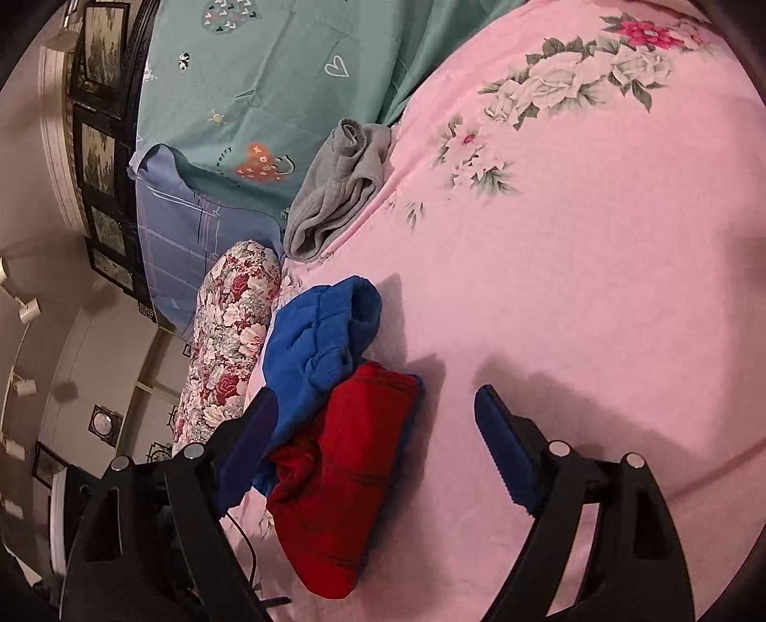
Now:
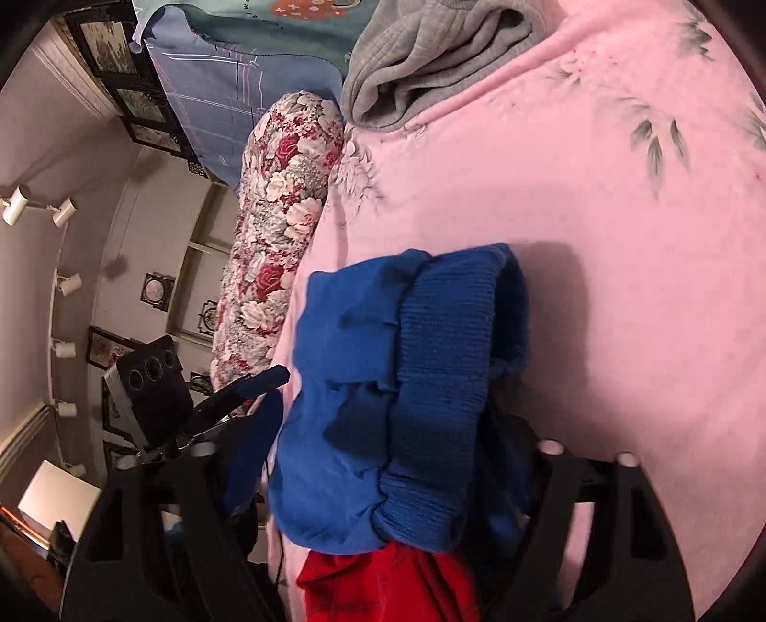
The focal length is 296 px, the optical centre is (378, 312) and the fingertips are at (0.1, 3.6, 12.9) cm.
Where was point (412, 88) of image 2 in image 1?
[324, 230]
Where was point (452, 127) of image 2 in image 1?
[345, 250]
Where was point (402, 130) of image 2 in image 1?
[319, 259]
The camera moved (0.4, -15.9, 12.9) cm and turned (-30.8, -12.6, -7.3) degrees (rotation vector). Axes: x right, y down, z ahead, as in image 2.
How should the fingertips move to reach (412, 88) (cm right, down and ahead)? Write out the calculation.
Same point in image 1: (324, 230)
Lens distortion: too large to triangulate
Estimated depth ~ 20.6 cm
Right of the camera ~ 3.0 cm
Down from the camera ~ -20.0 cm
From the fingertips = (right, down, depth) - fingertips = (3.0, -20.0, 20.6) - (0.1, 3.6, 12.9) = (2.9, -23.6, 7.7) cm
Between the fingers? no
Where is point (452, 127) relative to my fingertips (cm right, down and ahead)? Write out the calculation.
Same point in image 1: (345, 250)
Lens distortion: too large to triangulate
Estimated depth ~ 20.2 cm
Right of the camera ~ 6.0 cm
Down from the camera ~ -15.1 cm
From the fingertips = (right, down, depth) - fingertips = (6.0, -15.1, 20.2) - (0.1, 3.6, 12.9) = (5.9, -18.7, 7.3) cm
Between the fingers? no
